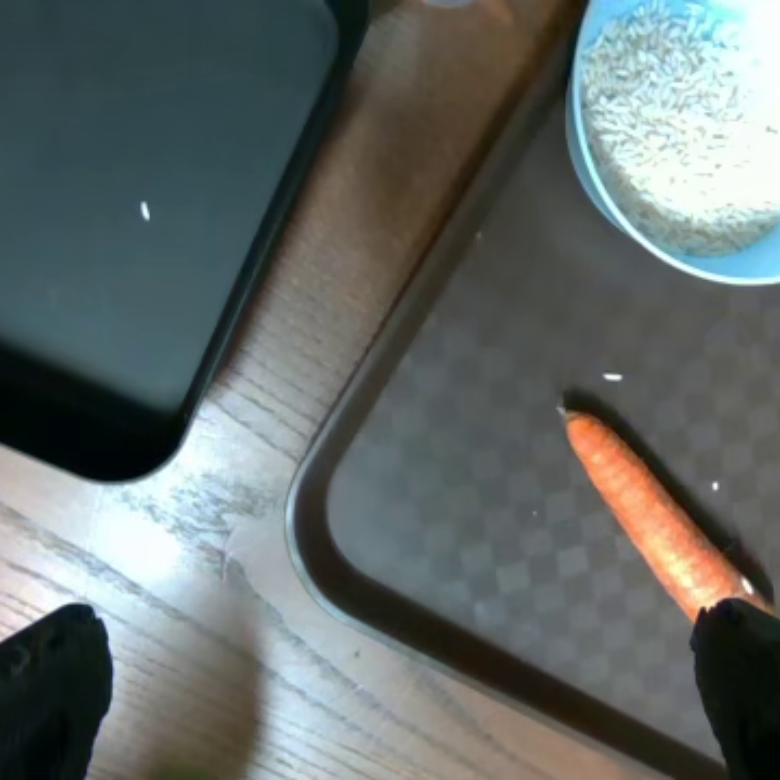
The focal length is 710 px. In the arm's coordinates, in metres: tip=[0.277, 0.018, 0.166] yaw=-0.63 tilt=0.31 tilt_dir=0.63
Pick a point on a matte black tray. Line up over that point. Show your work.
Matte black tray: at (5, 172)
Going straight down, the gripper lands at: (352, 406)
Offset right in the picture ≈ -0.121 m
Offset up in the picture ≈ 0.083 m
Picture right, in the arm's axes = (cos(yaw), sin(yaw)) = (cos(-0.63), sin(-0.63)) = (0.808, -0.589)
Picture up, in the arm's axes = (-sin(yaw), cos(yaw)) = (0.589, 0.808)
Move = offset right × picture right + offset up × picture up = -0.121 × (0.808, -0.589) + 0.083 × (0.589, 0.808) = (-0.049, 0.138) m
New position = tip + move = (0.277, 0.018) + (-0.049, 0.138) = (0.228, 0.156) m
Distance to move = √((-0.049)² + 0.138²) = 0.146 m
Lined up to begin with (within 0.02 m)? 0.146 ≥ 0.02, so no
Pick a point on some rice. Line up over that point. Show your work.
Rice: at (703, 174)
Going straight down, the gripper lands at: (352, 406)
Offset right in the picture ≈ 0.121 m
Offset up in the picture ≈ 0.085 m
Picture right, in the arm's axes = (cos(yaw), sin(yaw)) = (cos(-0.63), sin(-0.63)) = (0.808, -0.589)
Picture up, in the arm's axes = (-sin(yaw), cos(yaw)) = (0.589, 0.808)
Move = offset right × picture right + offset up × picture up = 0.121 × (0.808, -0.589) + 0.085 × (0.589, 0.808) = (0.148, -0.003) m
New position = tip + move = (0.277, 0.018) + (0.148, -0.003) = (0.425, 0.015) m
Distance to move = √(0.148² + (-0.003)²) = 0.148 m
Lined up to begin with (within 0.02 m)? 0.148 ≥ 0.02, so no
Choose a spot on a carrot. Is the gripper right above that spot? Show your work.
Carrot: at (703, 581)
Going straight down, the gripper lands at: (352, 406)
Offset right in the picture ≈ 0.132 m
Offset up in the picture ≈ -0.064 m
Picture right, in the arm's axes = (cos(yaw), sin(yaw)) = (cos(-0.63), sin(-0.63)) = (0.808, -0.589)
Picture up, in the arm's axes = (-sin(yaw), cos(yaw)) = (0.589, 0.808)
Move = offset right × picture right + offset up × picture up = 0.132 × (0.808, -0.589) + (-0.064) × (0.589, 0.808) = (0.069, -0.129) m
New position = tip + move = (0.277, 0.018) + (0.069, -0.129) = (0.346, -0.111) m
Distance to move = √(0.069² + (-0.129)²) = 0.146 m
Lined up (within 0.02 m)? 0.146 ≥ 0.02, so no
